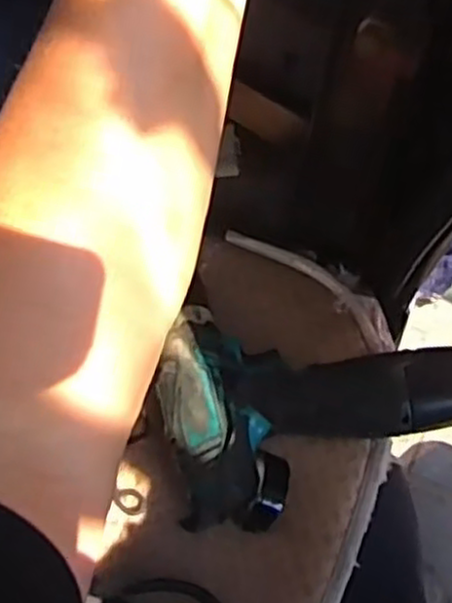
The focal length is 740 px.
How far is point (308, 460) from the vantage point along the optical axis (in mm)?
493

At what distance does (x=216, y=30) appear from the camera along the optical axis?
0.27 metres

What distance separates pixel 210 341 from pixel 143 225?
0.838ft

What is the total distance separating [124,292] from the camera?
10.43 inches

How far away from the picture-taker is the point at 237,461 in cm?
46.5

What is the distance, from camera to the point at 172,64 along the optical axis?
0.25 m

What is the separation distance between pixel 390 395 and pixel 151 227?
250mm

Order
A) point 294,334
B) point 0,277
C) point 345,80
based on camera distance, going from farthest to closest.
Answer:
point 294,334
point 345,80
point 0,277

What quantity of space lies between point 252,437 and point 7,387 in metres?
0.24

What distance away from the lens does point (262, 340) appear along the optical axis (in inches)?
20.90

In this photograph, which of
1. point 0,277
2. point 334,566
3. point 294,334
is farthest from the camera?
point 294,334

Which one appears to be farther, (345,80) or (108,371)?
(345,80)

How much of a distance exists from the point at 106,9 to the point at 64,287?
91 mm

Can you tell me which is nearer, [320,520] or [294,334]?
[320,520]

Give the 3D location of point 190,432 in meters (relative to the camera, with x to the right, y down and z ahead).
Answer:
(-0.023, 0.084, 0.473)

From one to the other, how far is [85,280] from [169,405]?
244 mm

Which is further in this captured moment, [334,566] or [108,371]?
[334,566]

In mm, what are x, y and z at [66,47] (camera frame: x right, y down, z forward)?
(-52, -82, 245)

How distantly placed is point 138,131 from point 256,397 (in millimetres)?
267

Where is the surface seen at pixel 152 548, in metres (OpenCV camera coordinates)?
(-0.048, 0.163, 0.486)

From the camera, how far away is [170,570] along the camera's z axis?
476mm

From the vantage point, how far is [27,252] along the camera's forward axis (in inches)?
9.87

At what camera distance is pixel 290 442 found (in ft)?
1.65
